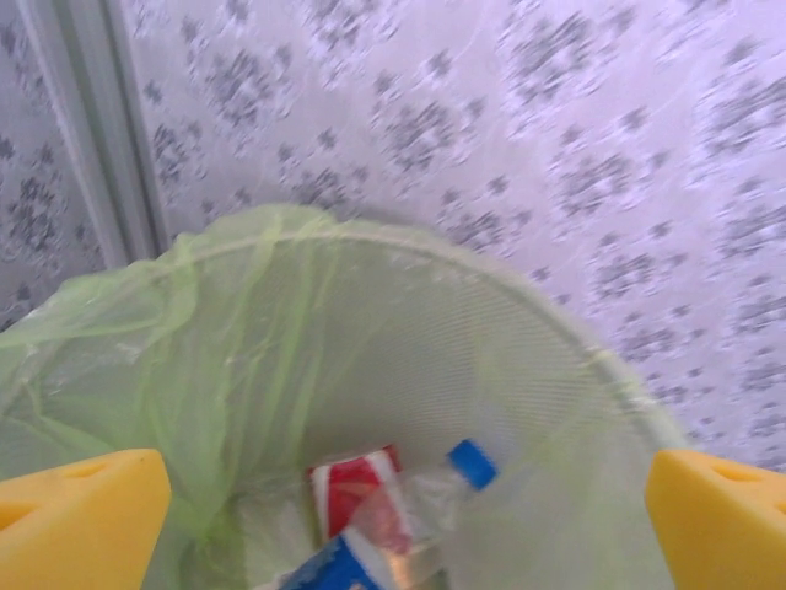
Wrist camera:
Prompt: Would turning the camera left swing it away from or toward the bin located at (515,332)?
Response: away from

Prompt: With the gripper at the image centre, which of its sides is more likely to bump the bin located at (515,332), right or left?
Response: right

